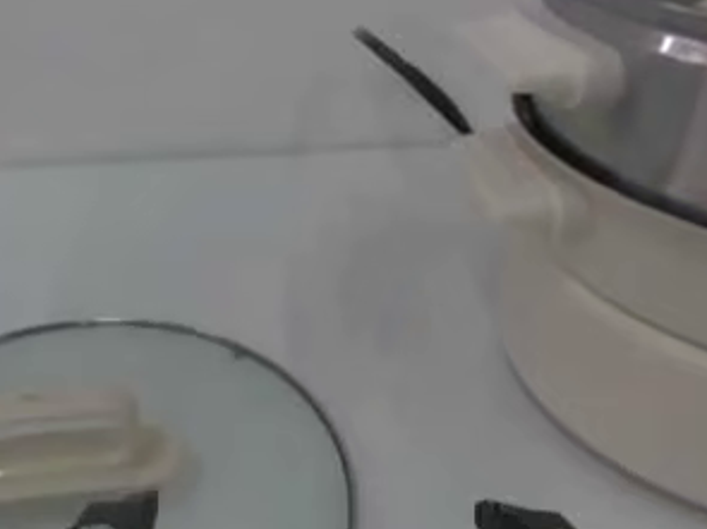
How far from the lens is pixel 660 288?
0.344 metres

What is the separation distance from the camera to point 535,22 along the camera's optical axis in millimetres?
361

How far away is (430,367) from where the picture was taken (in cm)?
46.5

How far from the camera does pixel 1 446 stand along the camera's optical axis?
331 millimetres

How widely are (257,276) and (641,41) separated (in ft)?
0.966

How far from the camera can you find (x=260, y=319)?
0.496 m

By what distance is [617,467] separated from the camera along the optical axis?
1.342 ft

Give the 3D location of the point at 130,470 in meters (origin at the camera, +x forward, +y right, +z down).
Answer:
(0.344, -0.101, 0.093)

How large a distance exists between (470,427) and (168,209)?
0.303 m

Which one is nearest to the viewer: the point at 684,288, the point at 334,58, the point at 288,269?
the point at 684,288

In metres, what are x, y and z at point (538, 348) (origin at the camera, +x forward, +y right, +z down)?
(0.420, 0.095, 0.044)

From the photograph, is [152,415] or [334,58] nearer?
[152,415]

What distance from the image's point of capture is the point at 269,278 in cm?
53.3

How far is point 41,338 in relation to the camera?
17.89 inches

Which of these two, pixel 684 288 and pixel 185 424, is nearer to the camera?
pixel 684 288

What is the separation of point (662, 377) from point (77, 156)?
49.0 cm

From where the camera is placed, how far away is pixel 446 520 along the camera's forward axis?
1.217 feet

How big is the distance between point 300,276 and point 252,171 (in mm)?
162

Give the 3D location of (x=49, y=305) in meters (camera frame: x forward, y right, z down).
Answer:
(0.493, -0.197, 0.026)

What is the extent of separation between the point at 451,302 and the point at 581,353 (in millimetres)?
142

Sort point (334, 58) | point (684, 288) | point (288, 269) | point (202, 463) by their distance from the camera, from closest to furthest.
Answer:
point (684, 288) → point (202, 463) → point (288, 269) → point (334, 58)

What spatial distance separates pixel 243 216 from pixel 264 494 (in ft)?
0.913

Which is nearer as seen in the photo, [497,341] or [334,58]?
[497,341]
